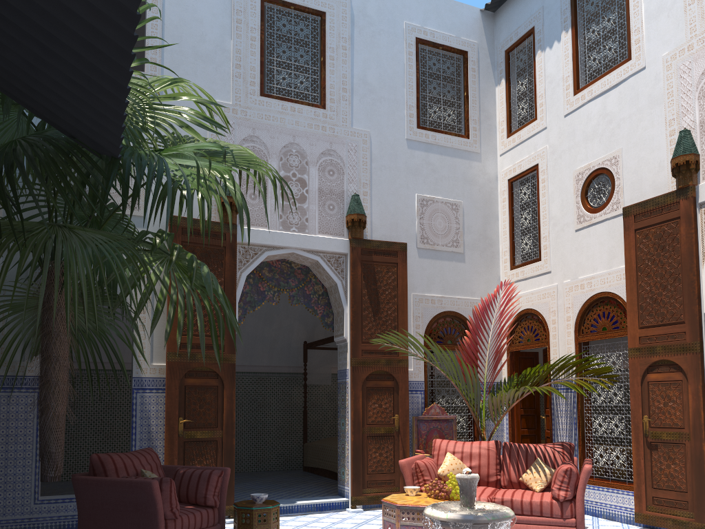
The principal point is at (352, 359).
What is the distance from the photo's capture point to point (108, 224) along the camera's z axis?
4314 mm

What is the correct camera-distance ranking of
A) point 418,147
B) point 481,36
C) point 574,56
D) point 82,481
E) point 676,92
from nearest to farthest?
point 82,481, point 676,92, point 574,56, point 418,147, point 481,36

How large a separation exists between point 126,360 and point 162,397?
2.82 m

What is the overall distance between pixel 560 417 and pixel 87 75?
4688 mm

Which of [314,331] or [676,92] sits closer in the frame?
[676,92]

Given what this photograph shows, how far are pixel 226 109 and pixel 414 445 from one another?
3508 millimetres

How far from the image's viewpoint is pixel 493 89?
6.58 meters

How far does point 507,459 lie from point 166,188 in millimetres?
3112

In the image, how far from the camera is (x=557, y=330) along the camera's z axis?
5.63 metres

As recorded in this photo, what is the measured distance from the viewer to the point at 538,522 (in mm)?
4140

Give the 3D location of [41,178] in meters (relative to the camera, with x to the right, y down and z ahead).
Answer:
(-1.39, -0.81, 2.69)

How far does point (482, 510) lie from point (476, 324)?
9.56 feet

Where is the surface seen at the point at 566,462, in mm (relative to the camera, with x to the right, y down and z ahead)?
(1544, 739, 4343)

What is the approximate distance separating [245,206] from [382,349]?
7.19ft

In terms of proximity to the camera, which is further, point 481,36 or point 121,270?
point 481,36

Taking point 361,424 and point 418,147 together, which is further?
point 418,147

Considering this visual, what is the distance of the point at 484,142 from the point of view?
6.48 m

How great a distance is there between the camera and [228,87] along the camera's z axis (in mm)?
5370

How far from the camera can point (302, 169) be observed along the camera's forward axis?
559cm

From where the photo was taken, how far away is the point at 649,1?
479cm

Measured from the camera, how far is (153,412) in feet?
16.1

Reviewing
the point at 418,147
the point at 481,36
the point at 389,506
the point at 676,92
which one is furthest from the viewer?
the point at 481,36

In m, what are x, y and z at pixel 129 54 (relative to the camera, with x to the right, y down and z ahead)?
(-0.75, -1.03, 2.04)
